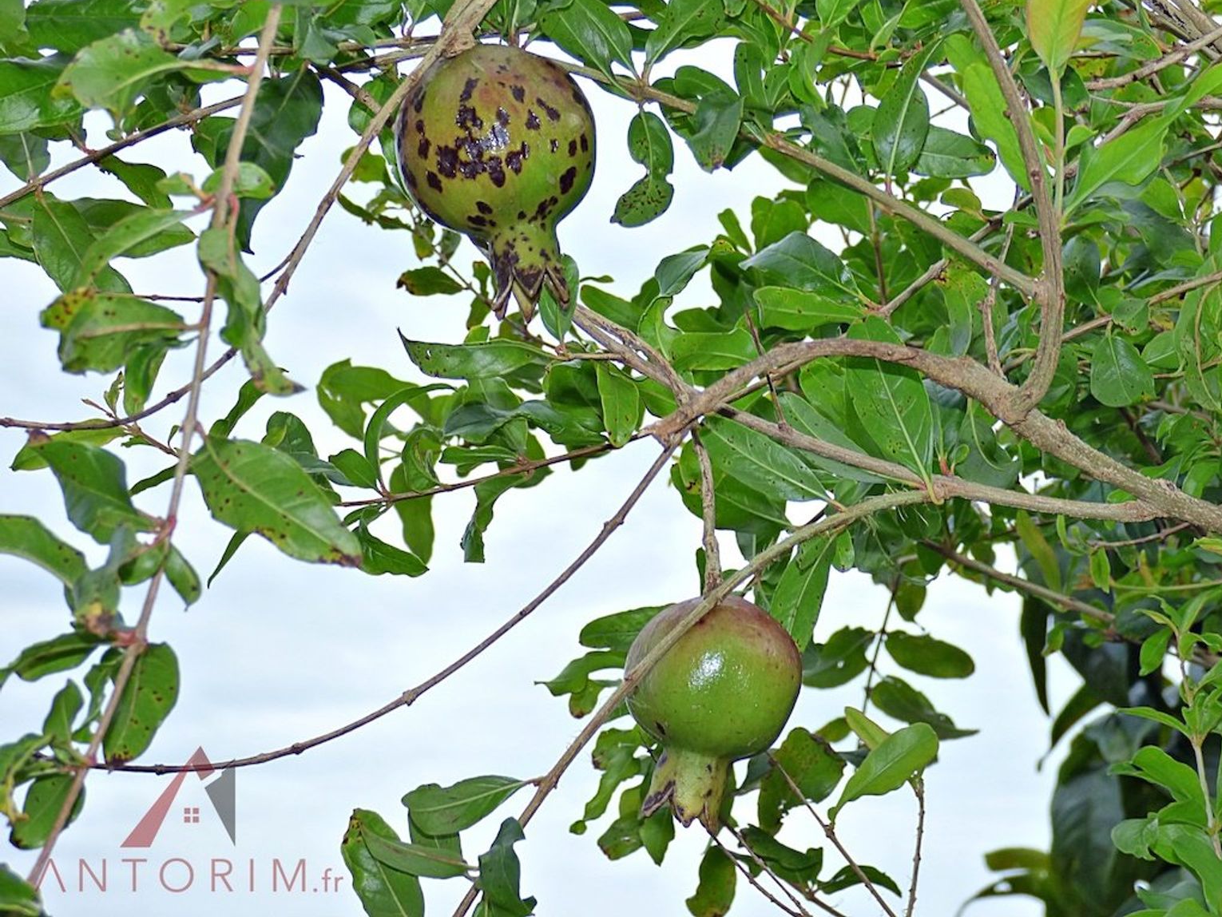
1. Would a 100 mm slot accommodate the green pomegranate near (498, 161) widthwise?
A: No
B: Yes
B
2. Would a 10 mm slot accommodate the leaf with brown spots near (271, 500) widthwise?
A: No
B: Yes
A
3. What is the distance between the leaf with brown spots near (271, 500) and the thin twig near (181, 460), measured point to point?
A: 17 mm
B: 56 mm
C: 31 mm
C
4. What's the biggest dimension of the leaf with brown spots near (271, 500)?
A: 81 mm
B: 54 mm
B
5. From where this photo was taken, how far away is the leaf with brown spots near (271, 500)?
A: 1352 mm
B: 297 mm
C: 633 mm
C
